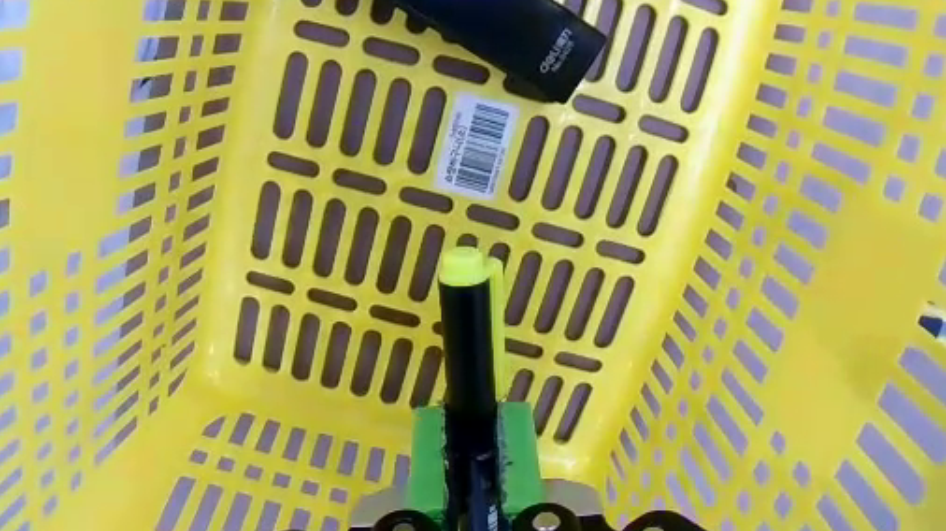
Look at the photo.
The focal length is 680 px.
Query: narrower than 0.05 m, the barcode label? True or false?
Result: true
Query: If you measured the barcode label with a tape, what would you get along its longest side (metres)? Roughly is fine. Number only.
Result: 0.04
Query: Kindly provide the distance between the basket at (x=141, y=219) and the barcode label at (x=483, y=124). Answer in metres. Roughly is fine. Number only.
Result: 0.13
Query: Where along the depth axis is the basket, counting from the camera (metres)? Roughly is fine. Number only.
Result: 0.21
